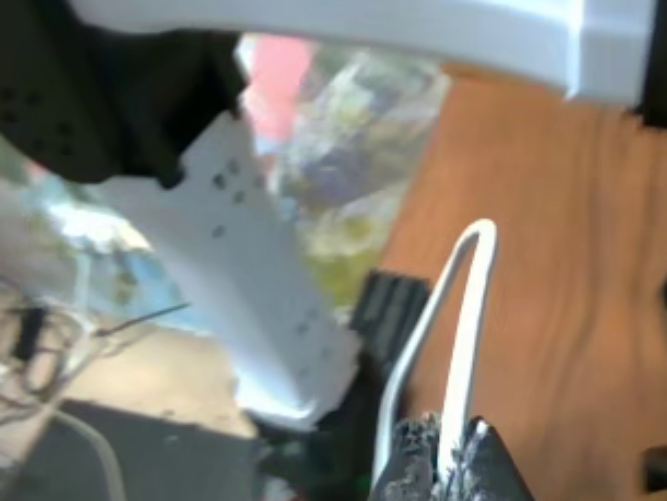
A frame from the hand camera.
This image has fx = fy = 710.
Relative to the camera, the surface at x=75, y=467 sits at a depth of 1.533 meters.
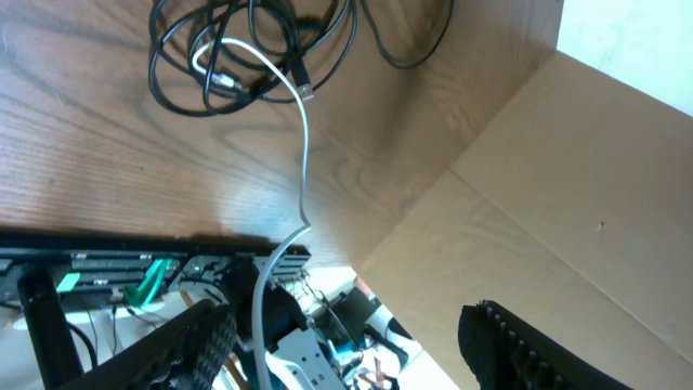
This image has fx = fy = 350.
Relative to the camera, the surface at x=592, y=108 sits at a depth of 0.847 meters.
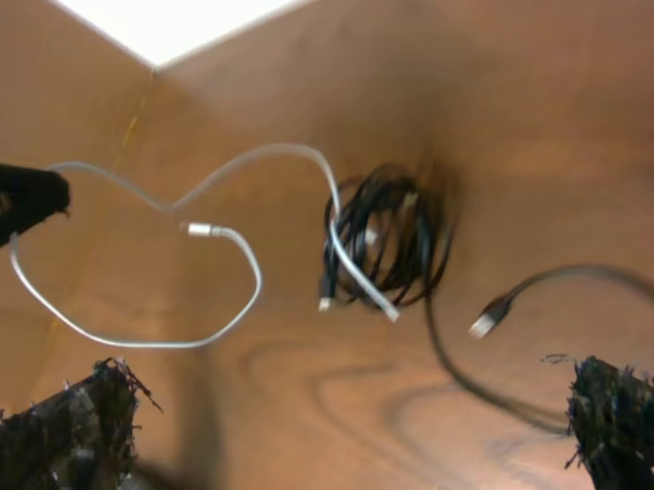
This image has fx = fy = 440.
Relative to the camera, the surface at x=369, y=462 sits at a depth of 0.387 meters.
